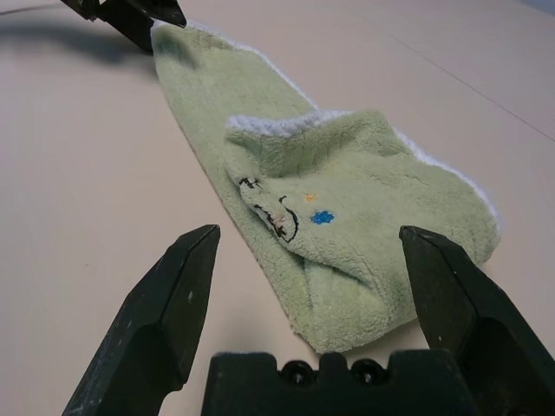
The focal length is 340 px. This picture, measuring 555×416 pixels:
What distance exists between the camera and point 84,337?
153mm

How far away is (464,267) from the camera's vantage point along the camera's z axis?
89 mm

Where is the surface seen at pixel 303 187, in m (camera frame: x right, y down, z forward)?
(0.019, -0.012, 0.212)

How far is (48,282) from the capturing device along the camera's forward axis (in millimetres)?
167

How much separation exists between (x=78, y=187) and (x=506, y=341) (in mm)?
221

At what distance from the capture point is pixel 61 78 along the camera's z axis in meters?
0.282

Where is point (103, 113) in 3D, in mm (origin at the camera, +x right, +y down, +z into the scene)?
(-130, -72, 263)

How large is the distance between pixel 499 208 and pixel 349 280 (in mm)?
187

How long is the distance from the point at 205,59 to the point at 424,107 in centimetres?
23.8

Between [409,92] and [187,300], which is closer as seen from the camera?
[187,300]

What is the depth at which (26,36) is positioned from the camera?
0.315m

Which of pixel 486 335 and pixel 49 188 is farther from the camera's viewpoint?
pixel 49 188

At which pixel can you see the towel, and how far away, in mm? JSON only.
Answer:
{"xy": [348, 216], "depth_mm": 192}

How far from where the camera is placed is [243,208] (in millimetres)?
215

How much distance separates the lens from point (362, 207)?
19.9 centimetres

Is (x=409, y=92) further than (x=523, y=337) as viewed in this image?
Yes

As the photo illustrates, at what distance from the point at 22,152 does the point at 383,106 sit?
0.318 meters

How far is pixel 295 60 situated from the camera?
0.392m
